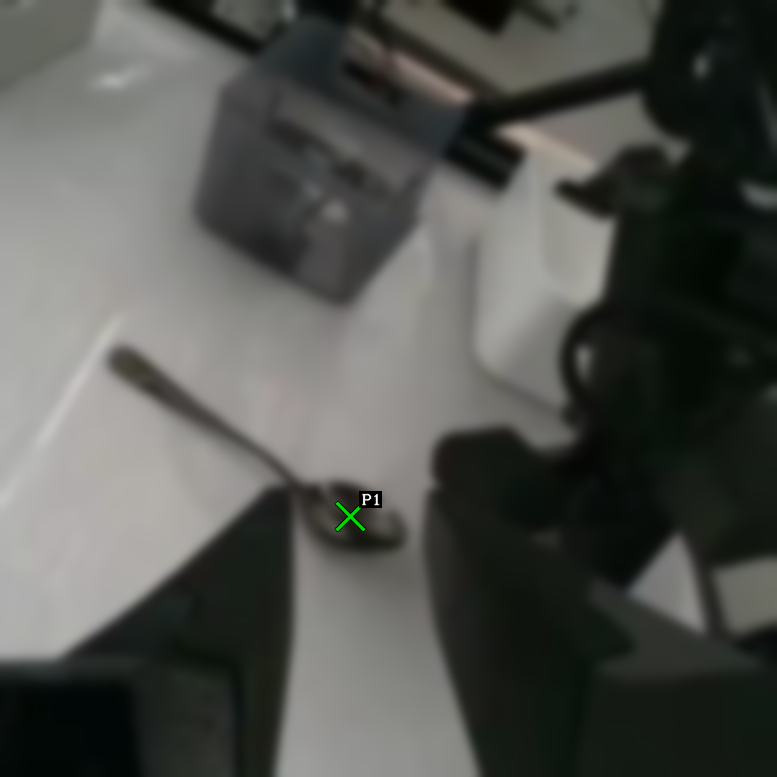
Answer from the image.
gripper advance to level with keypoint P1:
8 inches.
